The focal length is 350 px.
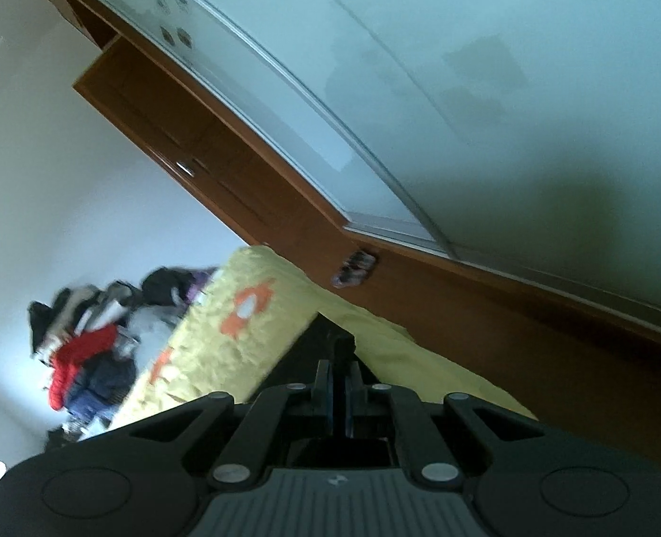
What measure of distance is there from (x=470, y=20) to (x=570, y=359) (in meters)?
0.61

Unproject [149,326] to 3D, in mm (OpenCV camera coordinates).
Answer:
(-1111, 343, 1959)

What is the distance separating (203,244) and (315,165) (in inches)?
62.14

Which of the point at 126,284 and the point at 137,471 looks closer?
the point at 137,471

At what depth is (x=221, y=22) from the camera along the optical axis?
1.917 feet

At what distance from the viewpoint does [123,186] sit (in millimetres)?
2191

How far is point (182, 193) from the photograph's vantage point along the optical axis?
92.73 inches

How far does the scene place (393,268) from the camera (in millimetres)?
1308

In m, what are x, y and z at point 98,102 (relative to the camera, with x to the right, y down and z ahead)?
(-1.673, -1.219, 1.951)

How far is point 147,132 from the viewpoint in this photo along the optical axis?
2142 millimetres

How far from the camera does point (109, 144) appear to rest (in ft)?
6.87

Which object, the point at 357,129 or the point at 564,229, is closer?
the point at 564,229

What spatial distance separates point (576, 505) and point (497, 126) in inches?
16.21

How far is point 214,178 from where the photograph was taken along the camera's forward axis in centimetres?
237.5

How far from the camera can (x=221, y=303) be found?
0.49 m

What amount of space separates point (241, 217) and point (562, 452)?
2554mm

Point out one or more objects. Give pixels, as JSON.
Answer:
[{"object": "pants", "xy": [327, 343]}]

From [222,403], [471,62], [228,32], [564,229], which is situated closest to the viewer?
[222,403]
